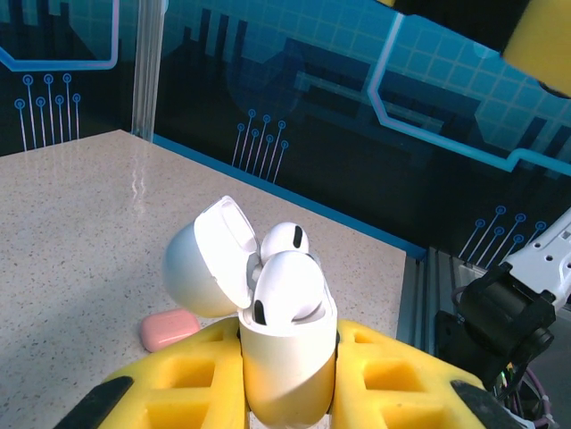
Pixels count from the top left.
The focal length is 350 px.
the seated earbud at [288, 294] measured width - 0.015 meters.
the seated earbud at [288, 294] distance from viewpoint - 0.071 meters.
